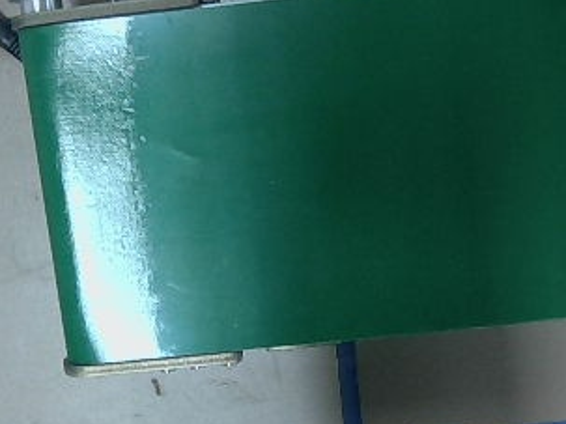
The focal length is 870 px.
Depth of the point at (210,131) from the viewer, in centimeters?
36.7
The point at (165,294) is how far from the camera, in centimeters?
37.5
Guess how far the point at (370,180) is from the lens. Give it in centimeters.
37.1
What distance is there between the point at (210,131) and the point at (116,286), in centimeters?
7.9
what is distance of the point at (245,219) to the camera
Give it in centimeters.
37.2
